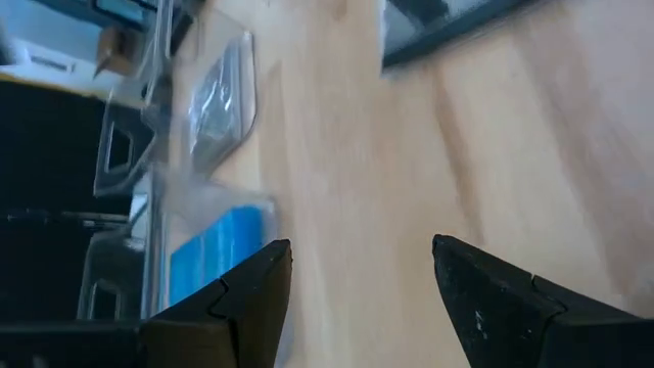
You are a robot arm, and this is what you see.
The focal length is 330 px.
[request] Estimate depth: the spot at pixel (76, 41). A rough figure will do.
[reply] approx. 3.62 meters
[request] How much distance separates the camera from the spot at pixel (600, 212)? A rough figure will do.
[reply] approx. 0.12 meters
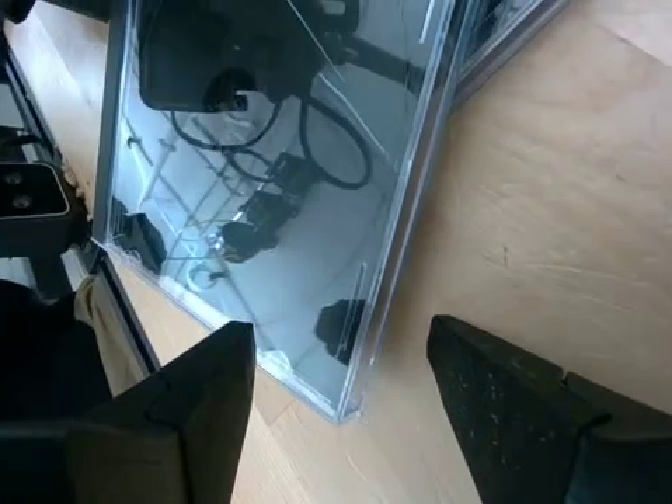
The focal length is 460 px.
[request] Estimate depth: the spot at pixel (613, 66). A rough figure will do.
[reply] approx. 0.09 meters
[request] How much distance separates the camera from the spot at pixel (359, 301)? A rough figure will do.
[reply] approx. 0.12 meters
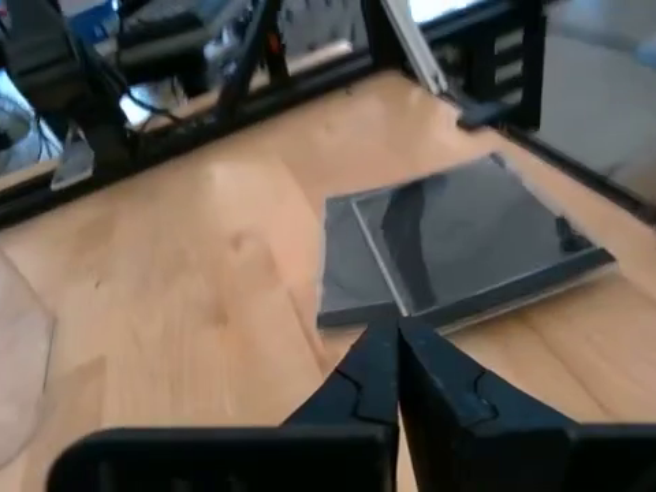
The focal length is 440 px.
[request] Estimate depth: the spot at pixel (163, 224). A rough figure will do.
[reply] approx. 0.44 meters
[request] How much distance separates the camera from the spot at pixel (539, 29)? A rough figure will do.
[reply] approx. 0.59 meters
